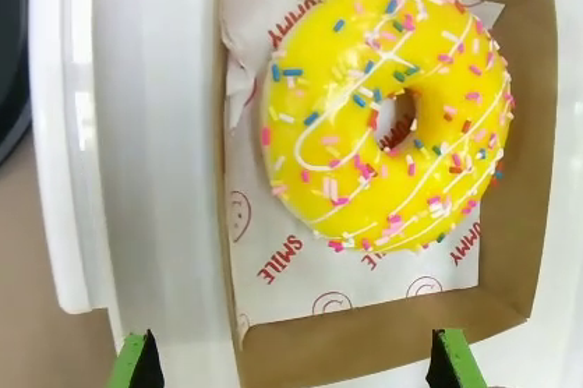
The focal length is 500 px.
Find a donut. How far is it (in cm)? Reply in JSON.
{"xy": [380, 41], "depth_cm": 14.2}
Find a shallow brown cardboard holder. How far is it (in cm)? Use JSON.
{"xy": [288, 355], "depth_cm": 17.6}
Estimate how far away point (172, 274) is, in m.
0.170
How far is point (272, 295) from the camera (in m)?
0.186
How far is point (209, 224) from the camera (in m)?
0.172
